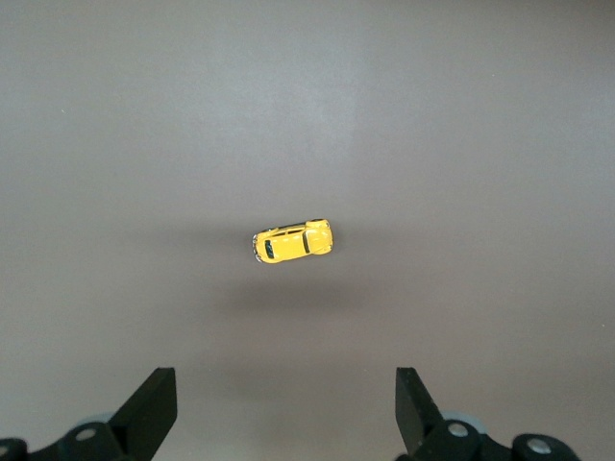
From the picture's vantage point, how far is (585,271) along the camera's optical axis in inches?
21.96

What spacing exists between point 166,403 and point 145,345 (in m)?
0.46

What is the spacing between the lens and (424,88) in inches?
19.47

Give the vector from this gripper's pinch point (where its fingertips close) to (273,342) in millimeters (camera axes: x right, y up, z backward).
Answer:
(-45, -99, -392)

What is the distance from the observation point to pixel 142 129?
0.49 m

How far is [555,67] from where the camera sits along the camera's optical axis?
0.50 metres

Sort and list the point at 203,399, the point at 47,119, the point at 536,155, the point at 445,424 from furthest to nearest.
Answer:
the point at 203,399 → the point at 536,155 → the point at 47,119 → the point at 445,424

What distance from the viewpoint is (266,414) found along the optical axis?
0.58 metres

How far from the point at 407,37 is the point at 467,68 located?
0.09 m

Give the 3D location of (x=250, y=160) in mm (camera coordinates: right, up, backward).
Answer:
(-81, 100, -503)

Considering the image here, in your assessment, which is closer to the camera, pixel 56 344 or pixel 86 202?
pixel 86 202

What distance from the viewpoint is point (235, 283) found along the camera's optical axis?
536 millimetres

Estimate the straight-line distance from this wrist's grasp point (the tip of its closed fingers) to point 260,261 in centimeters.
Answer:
37.3

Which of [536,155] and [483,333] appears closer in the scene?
[536,155]

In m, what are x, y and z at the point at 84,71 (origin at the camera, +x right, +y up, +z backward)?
(-0.289, 0.208, -0.471)

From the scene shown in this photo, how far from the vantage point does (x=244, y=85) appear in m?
0.48

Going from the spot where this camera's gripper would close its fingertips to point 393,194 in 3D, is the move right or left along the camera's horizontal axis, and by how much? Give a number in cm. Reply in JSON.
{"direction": "right", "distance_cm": 12.6}

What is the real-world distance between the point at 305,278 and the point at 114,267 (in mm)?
270

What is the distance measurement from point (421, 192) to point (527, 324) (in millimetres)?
270

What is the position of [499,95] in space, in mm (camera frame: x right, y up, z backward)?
(256, 189, -501)

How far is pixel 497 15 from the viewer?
18.91 inches

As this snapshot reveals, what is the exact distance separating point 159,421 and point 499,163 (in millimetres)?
528

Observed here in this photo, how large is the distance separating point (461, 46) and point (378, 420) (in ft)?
1.84

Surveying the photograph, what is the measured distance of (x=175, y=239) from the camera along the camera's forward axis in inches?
20.46

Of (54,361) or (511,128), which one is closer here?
(511,128)

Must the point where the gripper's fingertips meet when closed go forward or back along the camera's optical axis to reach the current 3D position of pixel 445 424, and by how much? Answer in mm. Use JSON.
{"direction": "back", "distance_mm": 58}

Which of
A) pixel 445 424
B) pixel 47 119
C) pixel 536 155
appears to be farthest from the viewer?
pixel 536 155
